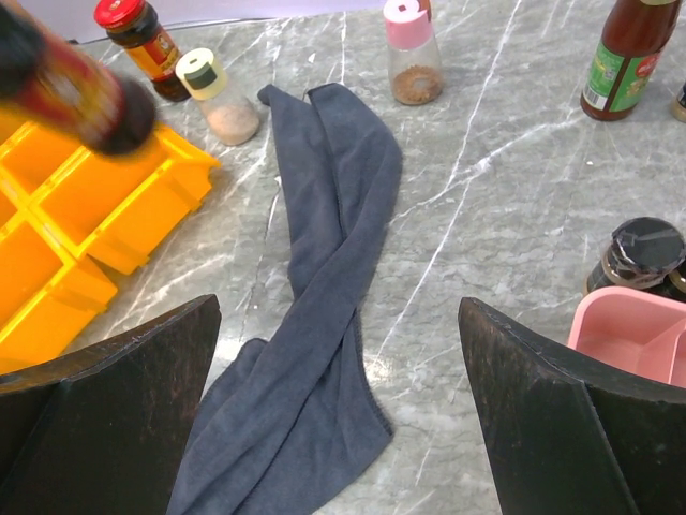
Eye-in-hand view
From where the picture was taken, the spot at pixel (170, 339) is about 4.4 inches away.
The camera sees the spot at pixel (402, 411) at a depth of 14.3 inches.
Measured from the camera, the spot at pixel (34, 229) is 18.9 inches away.
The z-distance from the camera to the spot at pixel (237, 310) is 17.5 inches.
